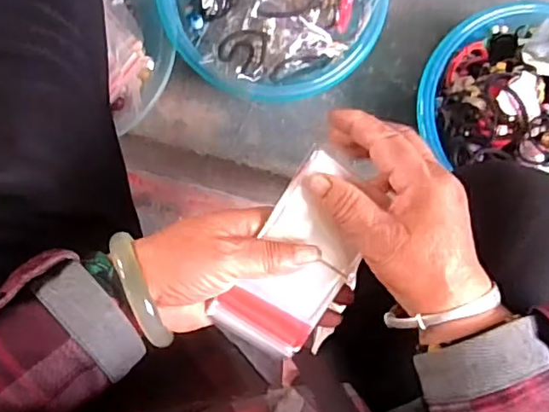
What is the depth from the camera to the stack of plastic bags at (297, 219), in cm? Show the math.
Opposite edges: (366, 161), (247, 342)
Real size across the line of sight ≈ 13.7 cm
Apparent size = √((366 − 247)² + (342 − 161)²) = 217 px
Focal length ≈ 580 px
Depth = focal length × real size ÷ apparent size = 580 × 13.7 ÷ 217 = 36.6 cm
